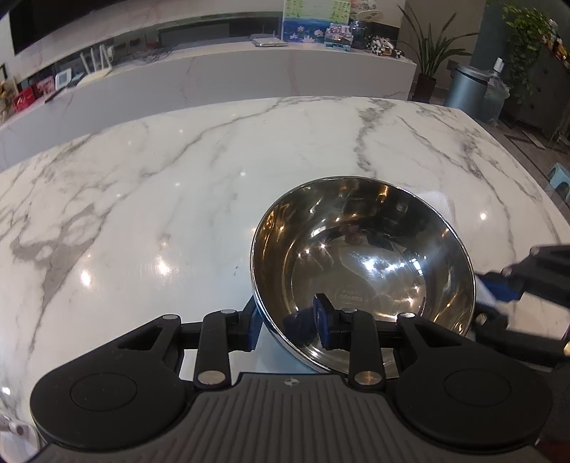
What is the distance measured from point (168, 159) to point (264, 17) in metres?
1.439

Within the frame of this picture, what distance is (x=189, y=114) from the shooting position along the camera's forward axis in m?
0.367

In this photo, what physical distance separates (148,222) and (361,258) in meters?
0.196

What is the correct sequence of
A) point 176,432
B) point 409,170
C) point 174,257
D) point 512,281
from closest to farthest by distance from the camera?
1. point 176,432
2. point 512,281
3. point 174,257
4. point 409,170

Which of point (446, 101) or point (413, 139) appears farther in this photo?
point (446, 101)

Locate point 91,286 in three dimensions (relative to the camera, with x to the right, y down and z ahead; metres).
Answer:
(-0.175, 0.043, 0.183)

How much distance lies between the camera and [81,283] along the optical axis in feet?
0.601

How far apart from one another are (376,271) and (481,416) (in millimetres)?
139

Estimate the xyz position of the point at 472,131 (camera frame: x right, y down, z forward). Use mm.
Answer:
(385, -222, 431)

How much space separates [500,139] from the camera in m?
1.425

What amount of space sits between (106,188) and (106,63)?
54.12 inches

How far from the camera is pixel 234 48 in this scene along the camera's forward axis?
1.071 metres

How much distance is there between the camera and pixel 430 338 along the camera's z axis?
7.8cm

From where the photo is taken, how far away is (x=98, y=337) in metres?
0.158

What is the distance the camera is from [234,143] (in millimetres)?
315

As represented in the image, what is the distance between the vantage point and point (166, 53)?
1052 mm

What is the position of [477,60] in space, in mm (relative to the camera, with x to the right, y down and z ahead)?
(1515, -1432, 1384)

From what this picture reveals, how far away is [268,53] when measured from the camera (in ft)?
3.503

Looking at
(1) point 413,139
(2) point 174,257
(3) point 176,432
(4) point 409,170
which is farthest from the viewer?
(1) point 413,139

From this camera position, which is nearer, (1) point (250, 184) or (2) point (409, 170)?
(1) point (250, 184)

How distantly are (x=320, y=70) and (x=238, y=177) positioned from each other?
1.239 m

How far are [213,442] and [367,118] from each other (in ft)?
1.449

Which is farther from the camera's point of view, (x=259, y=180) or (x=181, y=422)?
(x=259, y=180)
